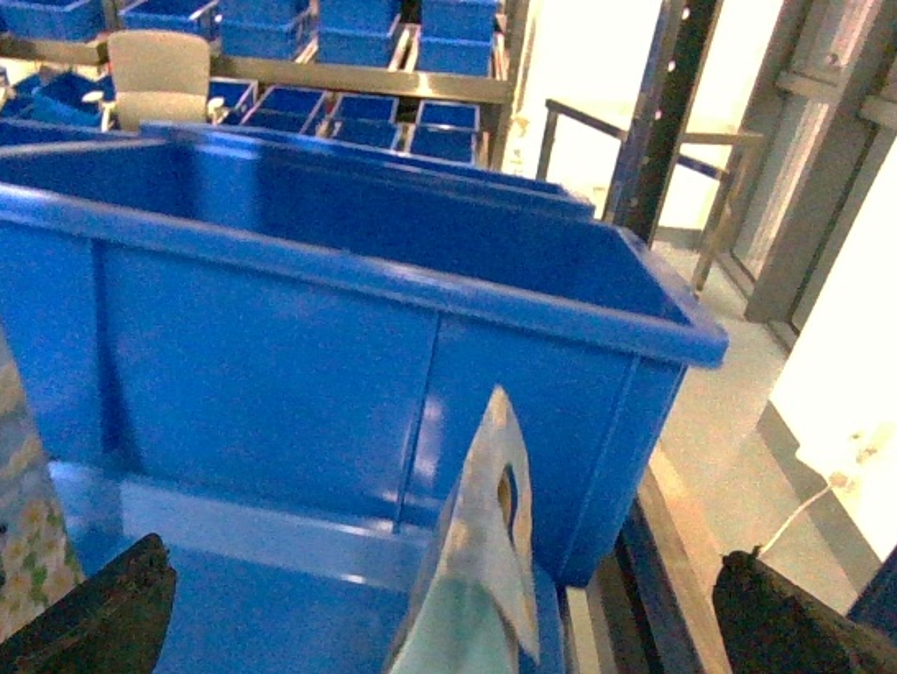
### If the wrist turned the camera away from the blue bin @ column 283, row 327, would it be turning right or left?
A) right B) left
A

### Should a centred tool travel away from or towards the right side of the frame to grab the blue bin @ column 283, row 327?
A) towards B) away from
B

